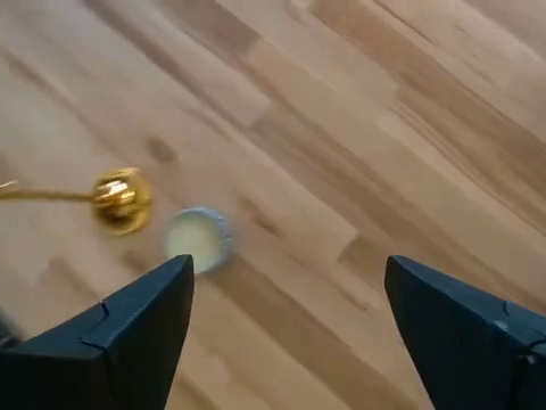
What's the depth of the spot at pixel (x=239, y=227) in this frame?
36.3 cm

How far is the spot at pixel (x=297, y=212) from where the picture was taken?
35.6 cm

Of the two, the spot at pixel (x=14, y=149) and the spot at pixel (x=528, y=80), which is closest to the camera?
the spot at pixel (x=528, y=80)

What's the distance from my viewpoint to the spot at pixel (x=337, y=347)?
34.7 cm

